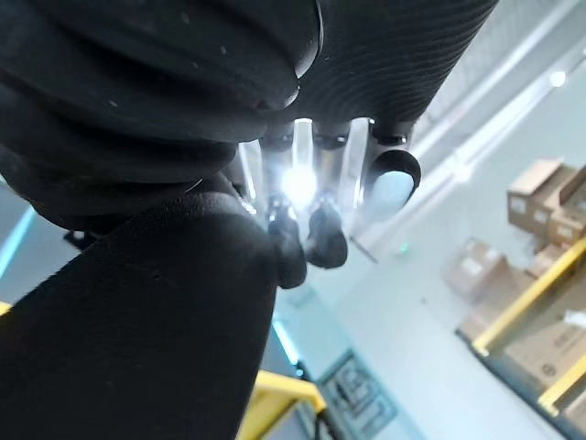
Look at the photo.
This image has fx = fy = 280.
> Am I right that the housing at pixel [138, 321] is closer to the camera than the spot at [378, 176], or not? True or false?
true
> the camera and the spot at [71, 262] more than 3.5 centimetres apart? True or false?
true
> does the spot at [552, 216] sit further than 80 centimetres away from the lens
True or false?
true
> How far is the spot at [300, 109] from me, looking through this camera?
approximately 8.9 centimetres
